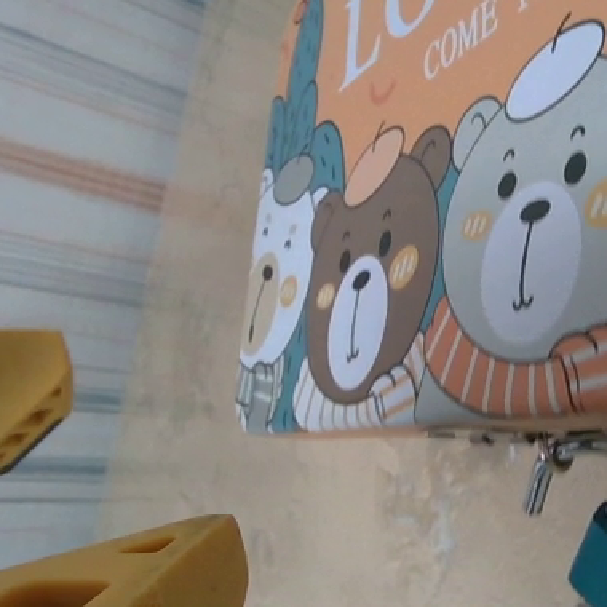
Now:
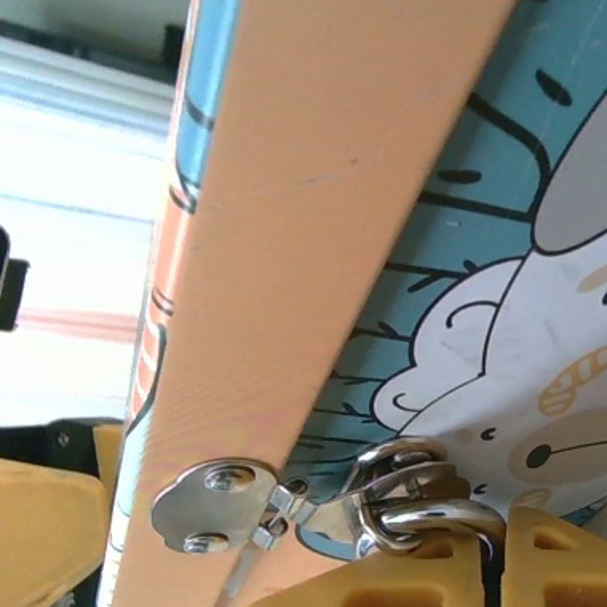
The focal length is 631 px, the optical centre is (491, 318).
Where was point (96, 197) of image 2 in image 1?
[40, 22]
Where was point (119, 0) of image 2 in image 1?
out of view
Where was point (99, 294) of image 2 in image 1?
[39, 131]
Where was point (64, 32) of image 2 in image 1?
out of view
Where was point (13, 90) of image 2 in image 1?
out of view
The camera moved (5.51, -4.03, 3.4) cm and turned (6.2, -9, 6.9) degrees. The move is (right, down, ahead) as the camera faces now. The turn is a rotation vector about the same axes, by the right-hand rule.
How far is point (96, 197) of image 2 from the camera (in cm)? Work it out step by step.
Same point in image 1: (40, 22)
Lens distortion: small
With the camera's turn undone = (40, 22) rotated by (-6.2, 9, -6.9) degrees = (165, 167)
Parallax in x = 165 - 96 = 69 px
Pixels from centre = 165 - 491 = -326 px
Depth = (focal length * move right - pixels from centre * move ahead) / parallax = (631 * 5.51 - (-326) * 3.4) / 69 = (3476.81 - (-1108.4)) / 69 = 4585.21 / 69 = 66.5 cm
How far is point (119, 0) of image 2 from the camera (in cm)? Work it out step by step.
Same point in image 1: out of view, so can't triangulate
Depth by eye ~ 299.3 cm
